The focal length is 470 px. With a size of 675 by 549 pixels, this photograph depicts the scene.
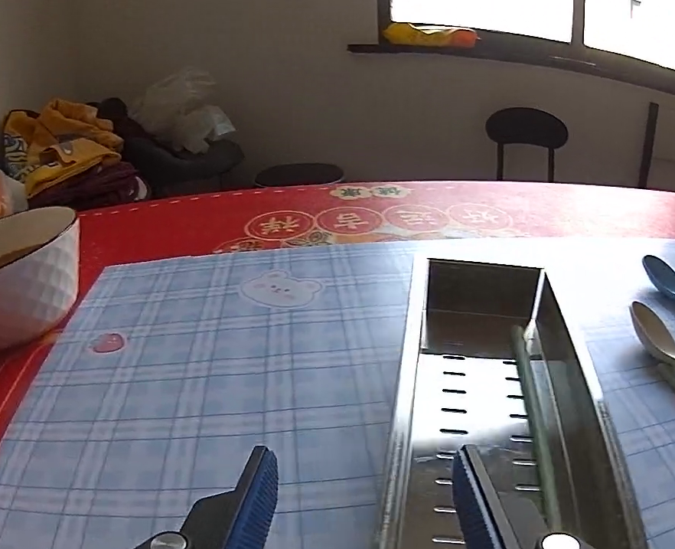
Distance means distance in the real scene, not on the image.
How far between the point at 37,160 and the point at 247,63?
25.54 inches

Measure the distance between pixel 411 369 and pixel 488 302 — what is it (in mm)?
132

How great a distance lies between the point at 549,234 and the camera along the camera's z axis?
46.3cm

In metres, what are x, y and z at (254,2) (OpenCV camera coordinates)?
(-0.227, -0.736, 1.106)

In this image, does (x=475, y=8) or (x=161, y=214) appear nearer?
(x=161, y=214)

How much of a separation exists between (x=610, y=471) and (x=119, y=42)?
138.5cm

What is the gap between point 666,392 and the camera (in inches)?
9.31

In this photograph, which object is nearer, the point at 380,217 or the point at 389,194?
the point at 380,217

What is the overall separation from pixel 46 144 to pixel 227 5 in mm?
611

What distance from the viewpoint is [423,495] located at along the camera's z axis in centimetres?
18.8

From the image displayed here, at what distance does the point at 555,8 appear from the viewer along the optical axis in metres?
1.278

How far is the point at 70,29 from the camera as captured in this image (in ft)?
3.388

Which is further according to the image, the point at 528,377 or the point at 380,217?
the point at 380,217

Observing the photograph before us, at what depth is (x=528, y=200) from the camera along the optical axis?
0.567m

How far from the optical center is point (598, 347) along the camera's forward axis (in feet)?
0.928

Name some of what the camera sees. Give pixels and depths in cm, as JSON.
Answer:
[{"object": "green chopstick", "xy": [534, 408], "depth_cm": 22.9}, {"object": "long steel tray", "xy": [584, 377], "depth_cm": 19.8}, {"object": "white bowl", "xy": [6, 278], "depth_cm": 26.8}, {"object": "stool", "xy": [526, 132], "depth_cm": 124.0}]

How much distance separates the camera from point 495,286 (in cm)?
31.0

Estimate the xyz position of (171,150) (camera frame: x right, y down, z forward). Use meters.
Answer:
(-0.369, -0.284, 0.988)
